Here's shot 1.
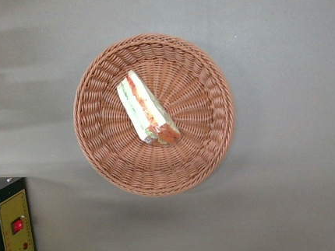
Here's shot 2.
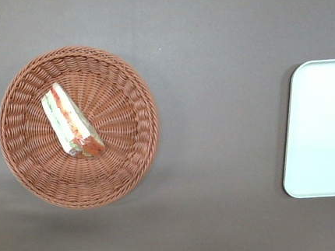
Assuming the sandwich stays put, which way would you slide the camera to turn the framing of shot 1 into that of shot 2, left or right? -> right
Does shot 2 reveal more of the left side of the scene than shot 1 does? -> no
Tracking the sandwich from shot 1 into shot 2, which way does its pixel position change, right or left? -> left
